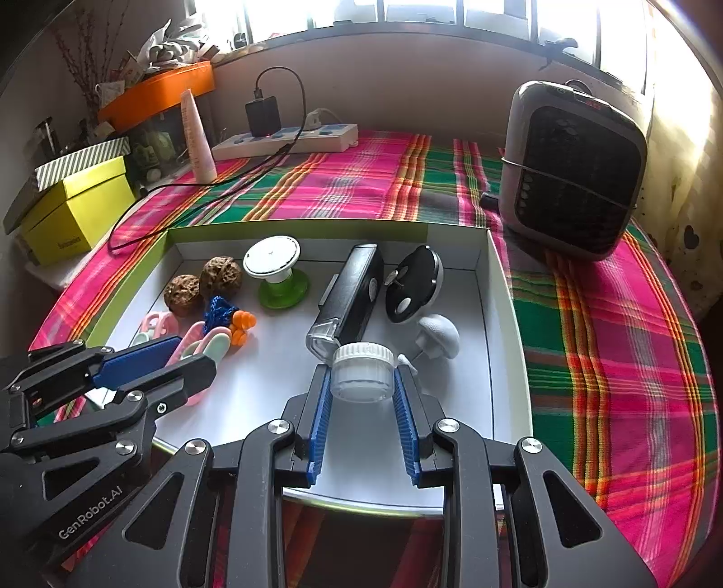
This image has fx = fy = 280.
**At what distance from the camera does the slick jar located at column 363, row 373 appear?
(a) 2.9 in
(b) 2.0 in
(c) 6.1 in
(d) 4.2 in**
(d)

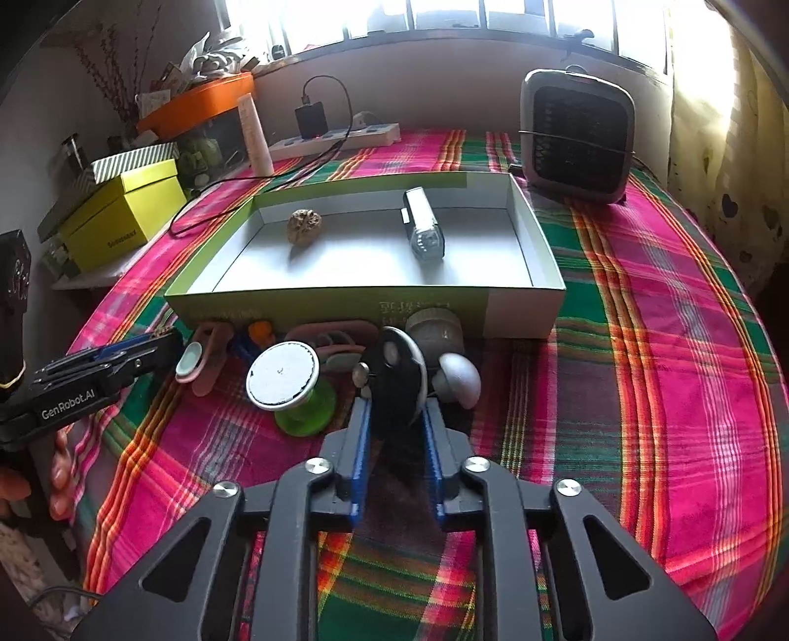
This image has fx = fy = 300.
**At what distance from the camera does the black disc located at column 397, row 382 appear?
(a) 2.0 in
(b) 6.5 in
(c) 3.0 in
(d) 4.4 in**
(d)

